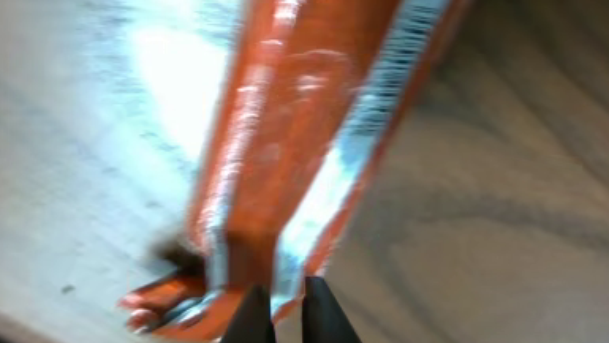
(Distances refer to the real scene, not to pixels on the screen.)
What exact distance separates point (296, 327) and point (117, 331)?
2.86 inches

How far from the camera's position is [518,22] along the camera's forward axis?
11.6cm

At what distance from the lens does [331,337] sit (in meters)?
0.071

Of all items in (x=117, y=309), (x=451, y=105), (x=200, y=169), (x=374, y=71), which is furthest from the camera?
(x=117, y=309)

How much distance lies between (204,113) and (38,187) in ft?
0.222

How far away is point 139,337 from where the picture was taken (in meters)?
0.205

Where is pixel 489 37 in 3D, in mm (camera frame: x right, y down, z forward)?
(43, -31, 119)

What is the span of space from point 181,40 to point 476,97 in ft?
0.248

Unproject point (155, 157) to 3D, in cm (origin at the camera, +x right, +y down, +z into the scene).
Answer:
(-4.4, -0.4, 15.1)

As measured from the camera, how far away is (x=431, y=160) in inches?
5.54

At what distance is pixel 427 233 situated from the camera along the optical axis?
0.512ft

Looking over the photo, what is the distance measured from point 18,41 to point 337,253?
0.368 feet

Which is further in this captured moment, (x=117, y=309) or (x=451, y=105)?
(x=117, y=309)

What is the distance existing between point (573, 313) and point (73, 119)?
0.540ft

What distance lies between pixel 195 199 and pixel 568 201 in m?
0.106

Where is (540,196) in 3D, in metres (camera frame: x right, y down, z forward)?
(0.064, 0.007, 0.144)

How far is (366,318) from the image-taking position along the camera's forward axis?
0.182 m

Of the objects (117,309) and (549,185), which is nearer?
(549,185)

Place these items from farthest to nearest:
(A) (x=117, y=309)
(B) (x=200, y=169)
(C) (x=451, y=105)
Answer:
(A) (x=117, y=309) → (B) (x=200, y=169) → (C) (x=451, y=105)

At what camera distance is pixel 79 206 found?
166 mm

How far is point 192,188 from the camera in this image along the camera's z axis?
0.156 metres

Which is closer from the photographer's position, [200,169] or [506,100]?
[506,100]

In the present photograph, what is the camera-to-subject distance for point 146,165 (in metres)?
0.153
